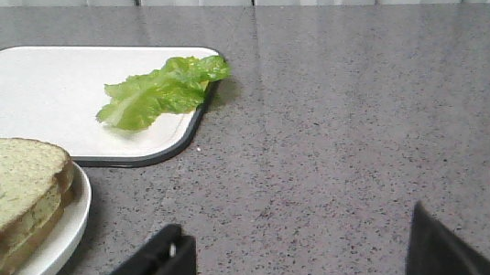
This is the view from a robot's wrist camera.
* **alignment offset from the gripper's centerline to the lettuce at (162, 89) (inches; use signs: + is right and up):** [-5.5, -2.2]
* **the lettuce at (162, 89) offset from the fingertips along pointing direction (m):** 0.363
